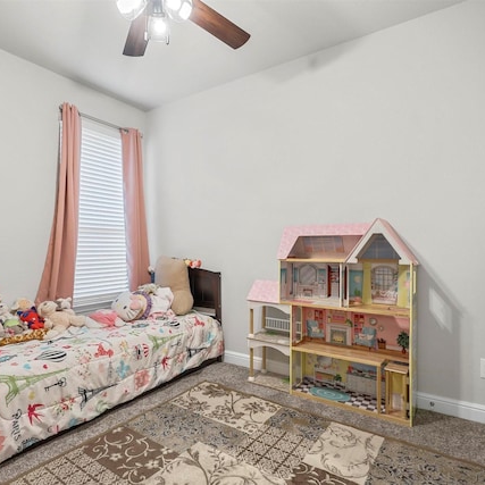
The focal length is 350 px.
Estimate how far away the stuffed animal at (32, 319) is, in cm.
262.3
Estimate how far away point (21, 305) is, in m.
2.668
